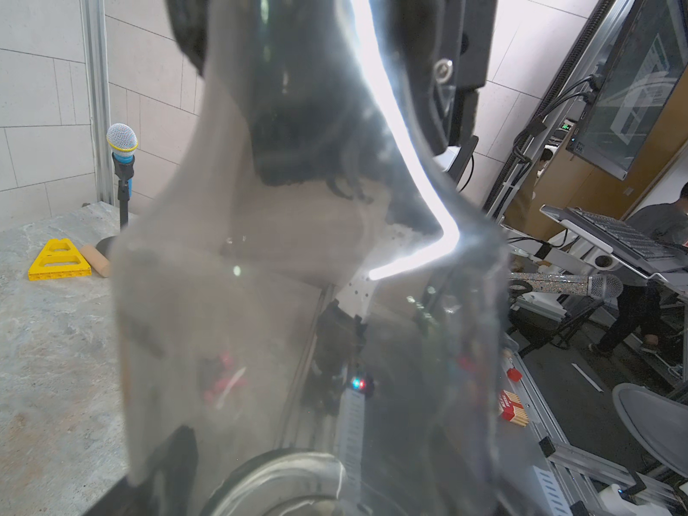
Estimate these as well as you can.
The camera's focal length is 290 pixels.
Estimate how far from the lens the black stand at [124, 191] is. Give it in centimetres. 56.8 centimetres
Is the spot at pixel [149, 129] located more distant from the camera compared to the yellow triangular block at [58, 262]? Yes
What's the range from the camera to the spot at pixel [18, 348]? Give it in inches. 14.6 inches
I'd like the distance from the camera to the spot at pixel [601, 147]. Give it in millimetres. 552 millimetres
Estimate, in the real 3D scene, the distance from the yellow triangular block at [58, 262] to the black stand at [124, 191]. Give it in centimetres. 18.1 centimetres
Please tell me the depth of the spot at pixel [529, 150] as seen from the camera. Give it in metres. 0.618 metres
